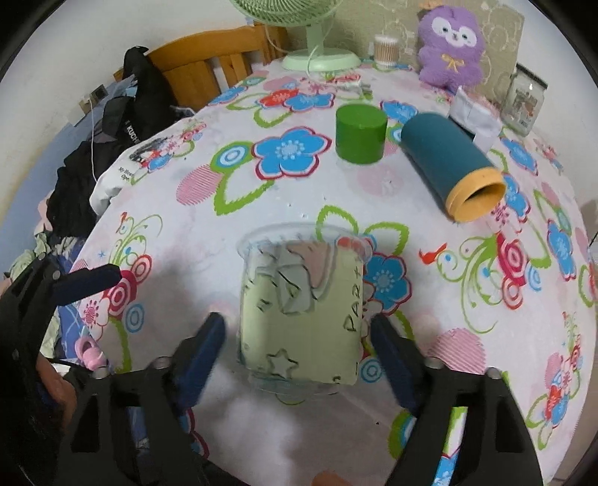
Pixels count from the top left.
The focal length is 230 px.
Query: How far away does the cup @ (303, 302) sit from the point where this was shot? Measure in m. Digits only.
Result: 0.091
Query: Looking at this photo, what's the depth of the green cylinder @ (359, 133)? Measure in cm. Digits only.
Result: 17.7
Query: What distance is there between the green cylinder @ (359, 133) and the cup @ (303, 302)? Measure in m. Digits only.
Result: 0.162
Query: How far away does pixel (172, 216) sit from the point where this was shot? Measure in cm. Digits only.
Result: 21.1
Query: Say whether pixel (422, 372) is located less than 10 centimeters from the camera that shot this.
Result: yep
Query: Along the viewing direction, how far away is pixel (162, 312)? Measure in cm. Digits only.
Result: 16.6
